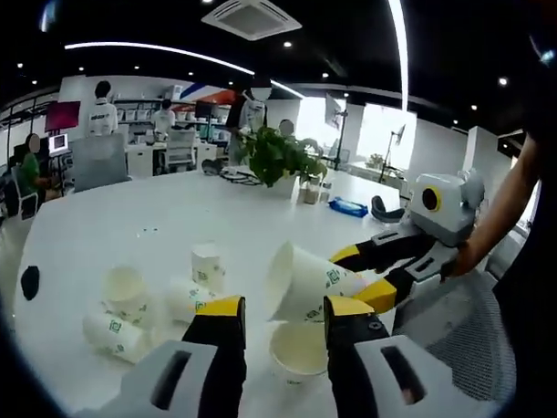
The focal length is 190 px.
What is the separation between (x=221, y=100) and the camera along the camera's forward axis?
18.728 ft

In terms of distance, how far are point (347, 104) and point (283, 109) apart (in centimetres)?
231.7

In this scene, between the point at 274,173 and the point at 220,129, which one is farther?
the point at 220,129

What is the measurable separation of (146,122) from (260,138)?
4.94 metres

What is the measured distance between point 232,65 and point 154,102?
94.85 inches

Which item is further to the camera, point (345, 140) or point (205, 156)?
point (345, 140)

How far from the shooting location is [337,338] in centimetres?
6.7

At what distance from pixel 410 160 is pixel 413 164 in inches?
6.02

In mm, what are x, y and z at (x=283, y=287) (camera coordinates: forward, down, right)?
(138, 59, 3)

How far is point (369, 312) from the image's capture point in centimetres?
8.0

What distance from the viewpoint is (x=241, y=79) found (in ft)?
17.33

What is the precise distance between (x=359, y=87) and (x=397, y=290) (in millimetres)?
5494

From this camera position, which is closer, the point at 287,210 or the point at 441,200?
the point at 441,200

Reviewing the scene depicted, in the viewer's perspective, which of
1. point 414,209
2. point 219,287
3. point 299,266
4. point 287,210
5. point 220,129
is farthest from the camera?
point 220,129

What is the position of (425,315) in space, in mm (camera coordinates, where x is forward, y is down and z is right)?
(241, 202, 273)

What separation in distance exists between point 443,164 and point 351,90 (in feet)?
11.04

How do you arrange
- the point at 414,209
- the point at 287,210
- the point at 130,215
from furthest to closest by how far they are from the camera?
1. the point at 287,210
2. the point at 130,215
3. the point at 414,209

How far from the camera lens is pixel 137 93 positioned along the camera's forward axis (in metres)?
3.25

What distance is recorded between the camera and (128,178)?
113.3 cm

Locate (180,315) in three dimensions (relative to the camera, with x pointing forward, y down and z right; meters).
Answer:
(0.214, 0.148, -0.137)

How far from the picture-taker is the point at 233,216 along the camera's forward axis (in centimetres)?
62.6

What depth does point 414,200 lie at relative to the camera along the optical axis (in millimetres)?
182

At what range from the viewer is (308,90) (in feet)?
18.13
